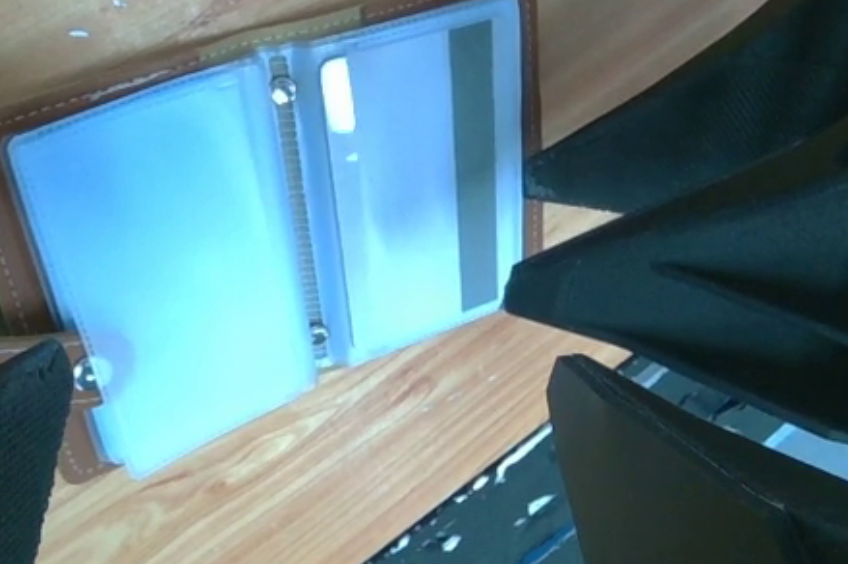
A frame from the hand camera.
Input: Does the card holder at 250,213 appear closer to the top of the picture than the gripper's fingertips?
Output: Yes.
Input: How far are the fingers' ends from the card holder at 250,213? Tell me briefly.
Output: The card holder at 250,213 is 6.4 cm away.
